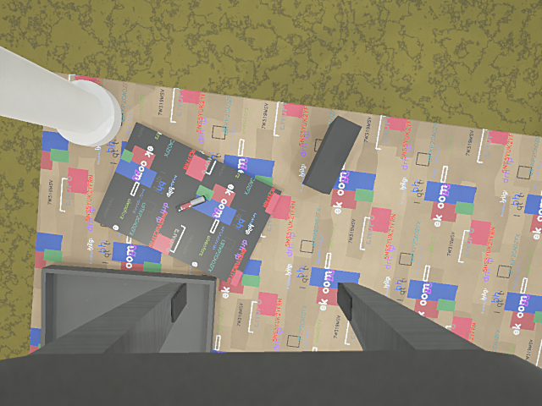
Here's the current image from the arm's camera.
Give an estimate of the distance between the book @ <175, 181> and the battery @ <190, 204>.
(A) 0.154 metres
(B) 0.043 metres
(C) 0.081 metres
(D) 0.292 metres
(B)

depth check: the surface at <262, 304> vs the block @ <332, 155>, which is farther
(A) the surface at <262, 304>
(B) the block @ <332, 155>
(A)

Tell me the distance from the camera to the battery @ <190, 204>.
(A) 1.674 metres
(B) 0.364 metres
(C) 3.592 metres
(D) 0.780 metres
(B)

Give an estimate of the distance between the surface at <115, 303> and the block @ <332, 155>.
(A) 0.394 metres
(B) 0.853 metres
(C) 0.580 metres
(D) 1.254 metres
(A)

